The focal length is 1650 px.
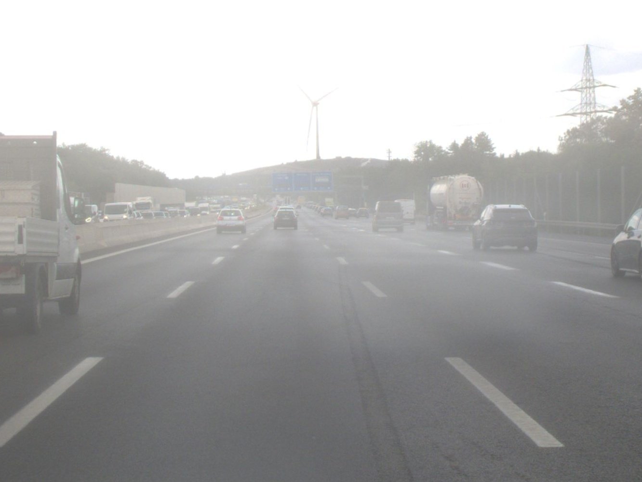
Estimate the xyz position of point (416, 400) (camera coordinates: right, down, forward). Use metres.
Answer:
(0.75, 1.25, 13.06)

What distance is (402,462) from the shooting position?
33.1 feet

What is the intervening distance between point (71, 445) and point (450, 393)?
12.8 ft

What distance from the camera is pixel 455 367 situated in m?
15.9

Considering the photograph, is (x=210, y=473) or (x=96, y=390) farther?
(x=96, y=390)

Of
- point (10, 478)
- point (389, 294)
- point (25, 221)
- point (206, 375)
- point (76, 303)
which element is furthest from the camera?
point (389, 294)

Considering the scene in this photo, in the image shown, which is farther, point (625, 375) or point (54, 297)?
point (54, 297)

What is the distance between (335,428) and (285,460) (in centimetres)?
134

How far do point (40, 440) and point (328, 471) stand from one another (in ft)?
7.31

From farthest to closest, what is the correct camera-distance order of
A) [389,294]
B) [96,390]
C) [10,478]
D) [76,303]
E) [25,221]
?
[389,294] > [76,303] > [25,221] > [96,390] > [10,478]

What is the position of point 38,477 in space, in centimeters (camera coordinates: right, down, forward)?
(-161, 133, 940)

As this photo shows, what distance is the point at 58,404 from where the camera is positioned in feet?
41.7

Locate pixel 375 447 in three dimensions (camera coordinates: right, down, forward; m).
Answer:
(0.35, 1.32, 10.63)

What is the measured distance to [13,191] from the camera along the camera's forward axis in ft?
59.1

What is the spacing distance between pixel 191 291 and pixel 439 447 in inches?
750

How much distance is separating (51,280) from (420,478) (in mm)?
10191

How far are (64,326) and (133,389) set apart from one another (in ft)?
24.1

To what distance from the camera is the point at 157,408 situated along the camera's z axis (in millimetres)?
12442

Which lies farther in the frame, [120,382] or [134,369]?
[134,369]

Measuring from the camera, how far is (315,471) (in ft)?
31.5

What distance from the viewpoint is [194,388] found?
14.0 metres

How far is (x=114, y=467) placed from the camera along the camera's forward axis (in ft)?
32.0

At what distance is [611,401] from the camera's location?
43.6 ft
